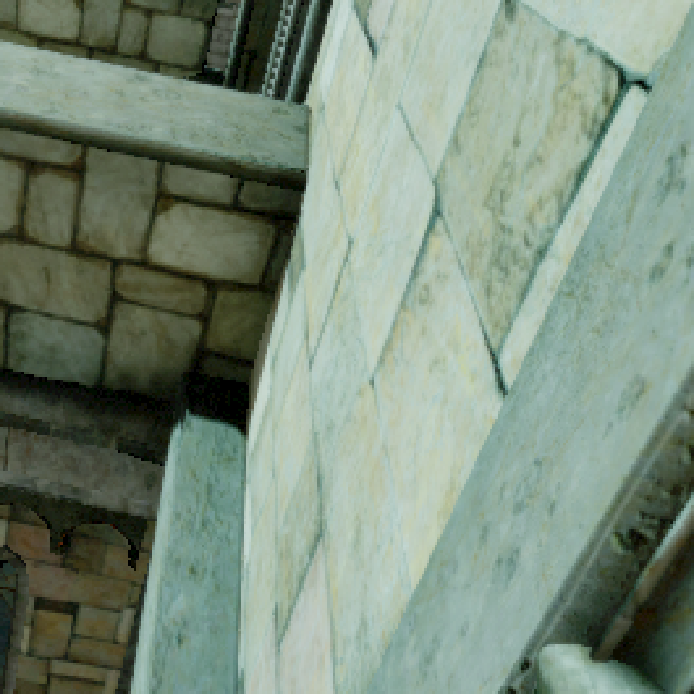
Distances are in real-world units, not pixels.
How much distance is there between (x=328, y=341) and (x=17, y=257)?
1.98m

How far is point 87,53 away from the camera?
21.3 ft

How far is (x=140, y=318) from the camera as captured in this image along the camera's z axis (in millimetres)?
4064

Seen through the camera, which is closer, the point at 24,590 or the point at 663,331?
the point at 663,331

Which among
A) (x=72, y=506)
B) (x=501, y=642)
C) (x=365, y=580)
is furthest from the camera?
(x=72, y=506)

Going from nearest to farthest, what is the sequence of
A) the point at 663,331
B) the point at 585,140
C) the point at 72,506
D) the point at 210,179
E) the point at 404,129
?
the point at 663,331, the point at 585,140, the point at 404,129, the point at 210,179, the point at 72,506

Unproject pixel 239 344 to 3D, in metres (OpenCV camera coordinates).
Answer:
(-0.55, -0.03, 4.19)

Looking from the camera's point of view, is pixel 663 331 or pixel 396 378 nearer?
pixel 663 331

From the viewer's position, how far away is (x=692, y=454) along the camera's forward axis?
85 centimetres

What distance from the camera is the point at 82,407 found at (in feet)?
13.7

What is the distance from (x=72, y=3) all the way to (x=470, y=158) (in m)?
5.74

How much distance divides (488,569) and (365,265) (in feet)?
4.26

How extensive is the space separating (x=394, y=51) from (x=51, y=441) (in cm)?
300

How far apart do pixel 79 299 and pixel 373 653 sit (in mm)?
2756

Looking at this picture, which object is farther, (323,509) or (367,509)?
(323,509)

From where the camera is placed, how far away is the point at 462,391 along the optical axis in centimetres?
149

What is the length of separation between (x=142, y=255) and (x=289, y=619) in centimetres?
201

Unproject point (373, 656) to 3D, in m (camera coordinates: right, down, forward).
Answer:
(0.03, 0.56, 1.69)

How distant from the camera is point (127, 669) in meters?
6.24

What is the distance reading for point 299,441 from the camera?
275 cm

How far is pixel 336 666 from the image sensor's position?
191 centimetres

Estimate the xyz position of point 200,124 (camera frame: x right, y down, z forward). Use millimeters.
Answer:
(-676, -1026, 3701)

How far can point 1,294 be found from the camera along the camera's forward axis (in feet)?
12.8
